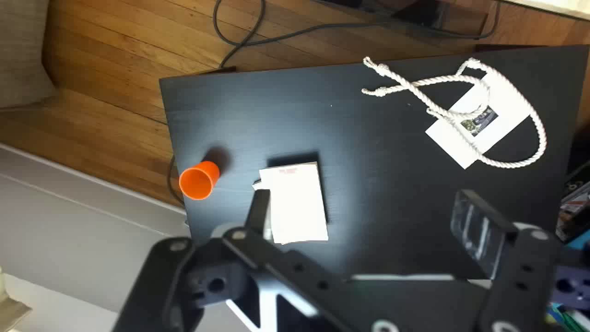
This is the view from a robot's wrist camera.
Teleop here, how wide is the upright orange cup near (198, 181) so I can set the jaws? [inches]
It's about 3.9 in across.
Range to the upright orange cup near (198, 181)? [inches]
It's roughly 32.3 in from the lens.
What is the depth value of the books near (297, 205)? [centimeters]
Close to 82.8 cm.
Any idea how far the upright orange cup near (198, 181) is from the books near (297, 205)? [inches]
Best guess: 9.7 in.
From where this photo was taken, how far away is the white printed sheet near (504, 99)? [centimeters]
Depth: 70.6 cm.
